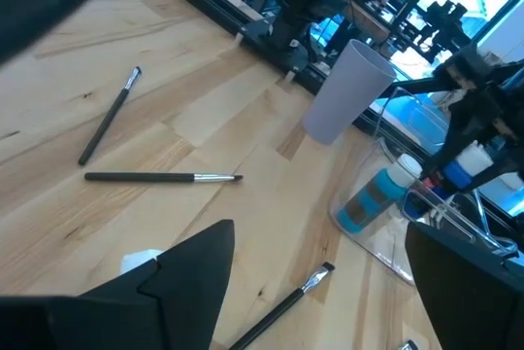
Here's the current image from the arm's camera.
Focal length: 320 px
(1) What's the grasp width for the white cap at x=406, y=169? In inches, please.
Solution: Roughly 1.2 in.
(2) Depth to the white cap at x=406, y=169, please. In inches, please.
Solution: Roughly 11.8 in.
